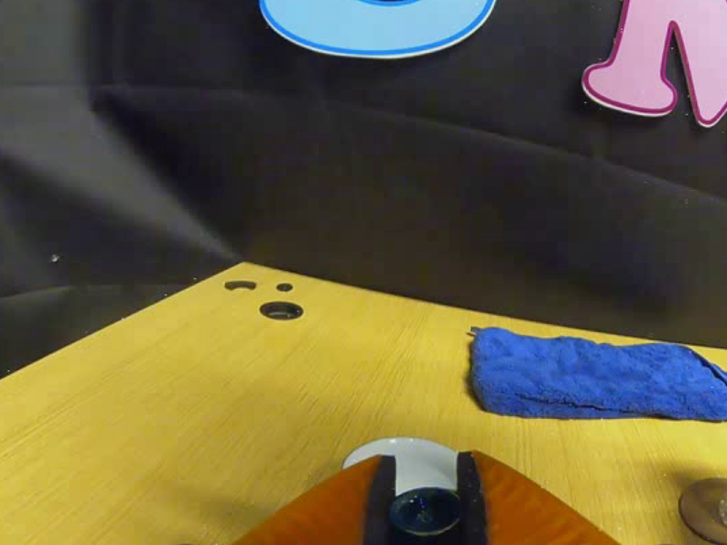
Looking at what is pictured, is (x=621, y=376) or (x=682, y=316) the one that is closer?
(x=621, y=376)

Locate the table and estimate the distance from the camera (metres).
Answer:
(132, 416), 0.302 metres

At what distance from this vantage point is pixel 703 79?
329 mm

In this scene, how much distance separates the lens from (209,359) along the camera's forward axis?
1.365ft

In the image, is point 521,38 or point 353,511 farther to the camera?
point 521,38

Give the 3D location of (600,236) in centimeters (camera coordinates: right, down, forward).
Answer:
(28.9, -4.9, 47.3)

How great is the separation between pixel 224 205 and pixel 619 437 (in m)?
0.603

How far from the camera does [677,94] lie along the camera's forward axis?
353 millimetres

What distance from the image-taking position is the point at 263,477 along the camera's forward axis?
267mm

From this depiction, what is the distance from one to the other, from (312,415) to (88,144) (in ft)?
1.898

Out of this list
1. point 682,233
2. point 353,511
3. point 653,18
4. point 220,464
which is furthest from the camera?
point 682,233

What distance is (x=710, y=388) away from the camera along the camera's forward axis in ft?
1.175

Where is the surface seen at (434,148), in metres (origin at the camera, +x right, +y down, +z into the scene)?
(0.081, -0.165, 0.482)

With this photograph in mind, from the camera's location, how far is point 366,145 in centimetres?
50.6

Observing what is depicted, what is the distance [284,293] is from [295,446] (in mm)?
327

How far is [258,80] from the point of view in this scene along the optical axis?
49.5cm

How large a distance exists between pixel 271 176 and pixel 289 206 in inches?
2.09

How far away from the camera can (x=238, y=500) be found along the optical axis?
24.2 centimetres
